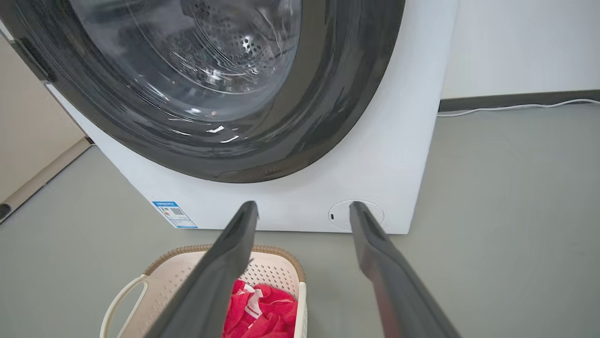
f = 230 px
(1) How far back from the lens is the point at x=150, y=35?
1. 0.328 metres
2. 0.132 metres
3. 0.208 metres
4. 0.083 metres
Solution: 1
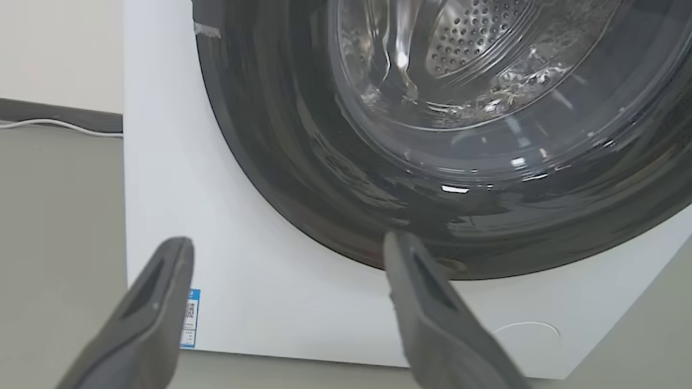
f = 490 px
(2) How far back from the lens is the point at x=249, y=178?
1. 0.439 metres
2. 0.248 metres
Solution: 1
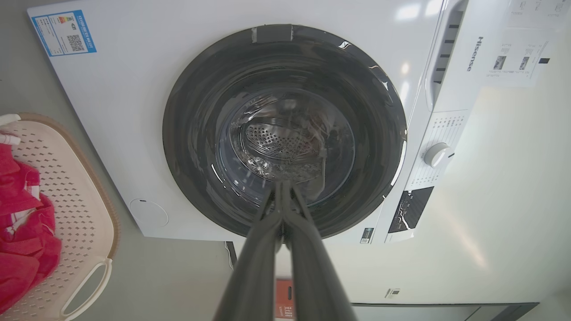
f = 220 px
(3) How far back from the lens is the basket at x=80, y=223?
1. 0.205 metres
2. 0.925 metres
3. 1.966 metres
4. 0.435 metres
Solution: 4
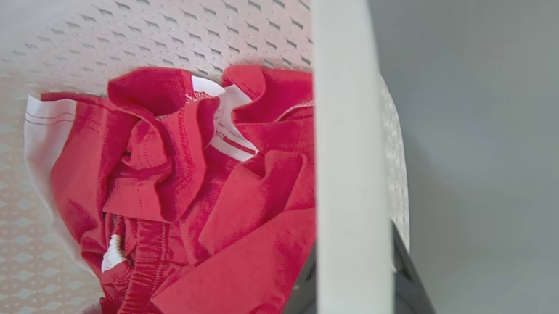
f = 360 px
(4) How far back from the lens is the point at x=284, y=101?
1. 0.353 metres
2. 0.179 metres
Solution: 2
